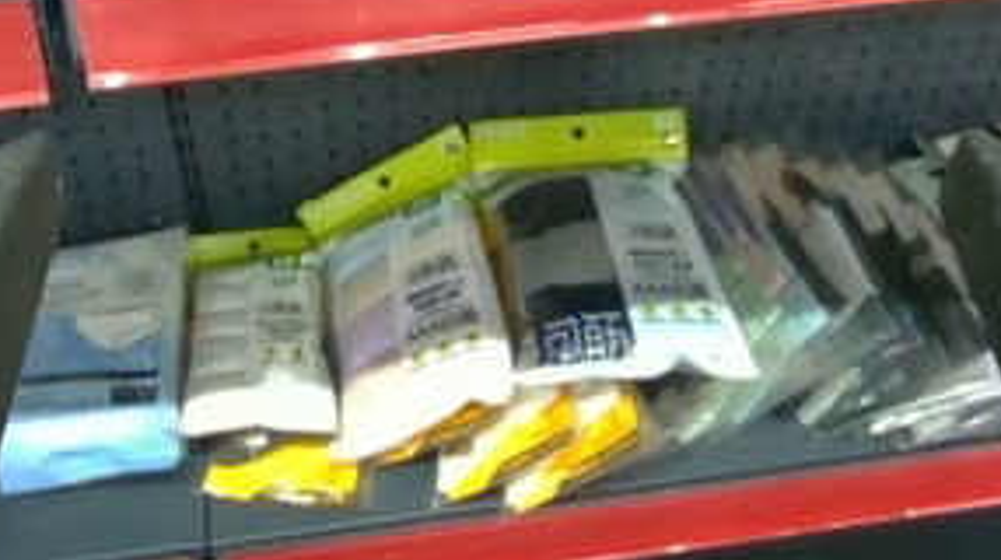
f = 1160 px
Edge to edge, how wide is the white pack seen at <260, 386>? 8.7 centimetres
